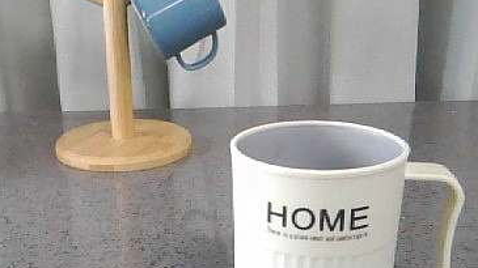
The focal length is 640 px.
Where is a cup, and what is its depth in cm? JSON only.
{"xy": [321, 235], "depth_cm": 28.7}
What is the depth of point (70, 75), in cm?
78.5
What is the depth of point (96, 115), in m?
0.756
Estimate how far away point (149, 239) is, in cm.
44.4
